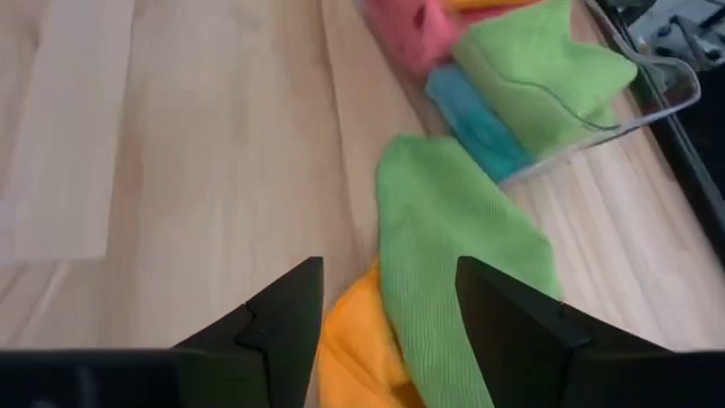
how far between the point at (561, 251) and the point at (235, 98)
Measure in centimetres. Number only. 28.1
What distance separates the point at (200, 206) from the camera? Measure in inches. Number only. 8.5
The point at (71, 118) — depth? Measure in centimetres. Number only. 20.9
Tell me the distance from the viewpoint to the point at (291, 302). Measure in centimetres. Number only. 7.4
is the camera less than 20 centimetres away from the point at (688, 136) no
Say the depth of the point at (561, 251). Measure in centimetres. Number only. 31.1
